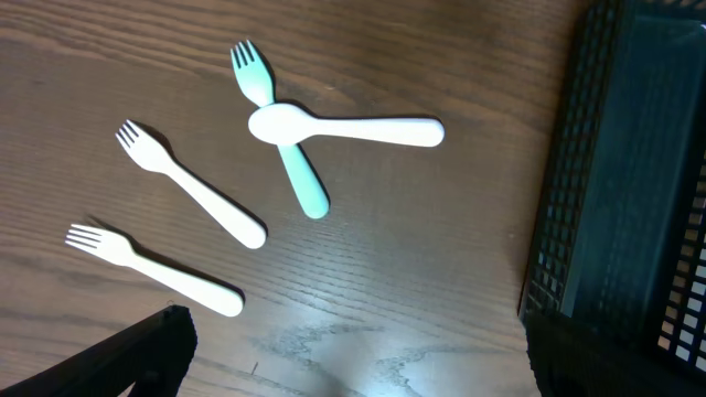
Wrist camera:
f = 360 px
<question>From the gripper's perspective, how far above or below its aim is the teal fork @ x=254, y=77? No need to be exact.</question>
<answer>3cm up</answer>
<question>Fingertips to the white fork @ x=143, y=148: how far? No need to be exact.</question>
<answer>29cm</answer>
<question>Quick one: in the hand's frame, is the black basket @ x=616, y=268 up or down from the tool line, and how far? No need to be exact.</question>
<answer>10cm down</answer>
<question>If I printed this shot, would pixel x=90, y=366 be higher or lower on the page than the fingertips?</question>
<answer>Lower</answer>
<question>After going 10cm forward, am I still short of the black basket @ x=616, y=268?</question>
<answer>Yes</answer>
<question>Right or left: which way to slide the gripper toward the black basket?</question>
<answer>Right</answer>
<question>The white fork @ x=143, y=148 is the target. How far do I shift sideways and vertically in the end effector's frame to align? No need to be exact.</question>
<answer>18cm to the left, then 2cm down</answer>
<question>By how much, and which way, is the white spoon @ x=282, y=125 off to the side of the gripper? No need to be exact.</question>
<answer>6cm to the left</answer>
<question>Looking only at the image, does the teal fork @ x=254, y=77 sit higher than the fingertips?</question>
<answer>Yes</answer>
